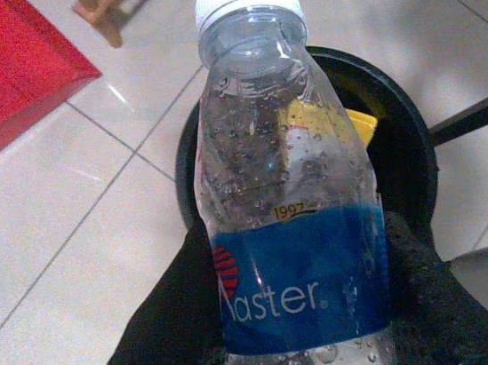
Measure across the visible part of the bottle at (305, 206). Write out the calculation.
Real size ~ 4.0 cm
Edges: (202, 216), (379, 199)
Size in the image = sqrt((379 - 202)**2 + (216 - 199)**2) = 178 px
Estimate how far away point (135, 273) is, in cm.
54.0
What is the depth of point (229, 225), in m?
0.07
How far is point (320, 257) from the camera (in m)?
0.07
